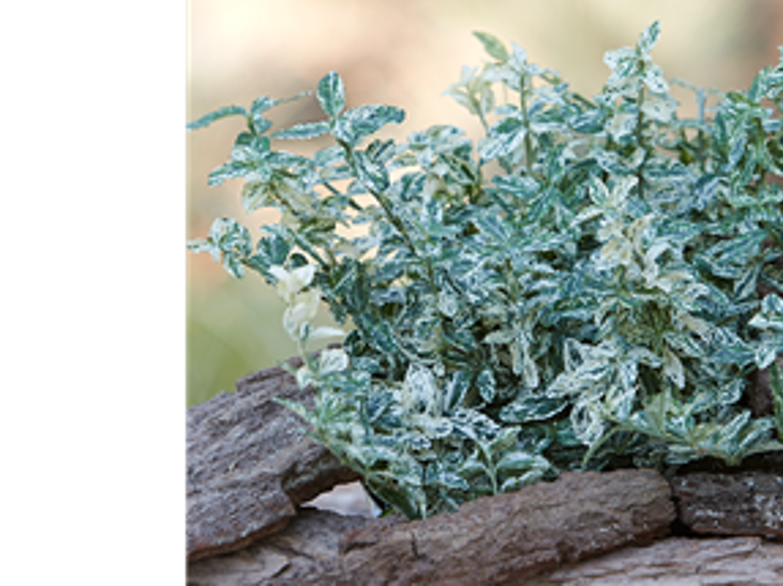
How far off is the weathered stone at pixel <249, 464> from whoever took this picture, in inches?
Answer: 22 inches
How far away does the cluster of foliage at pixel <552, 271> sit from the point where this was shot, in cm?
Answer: 55 centimetres
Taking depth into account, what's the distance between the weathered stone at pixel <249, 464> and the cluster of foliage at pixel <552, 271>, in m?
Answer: 0.15 metres
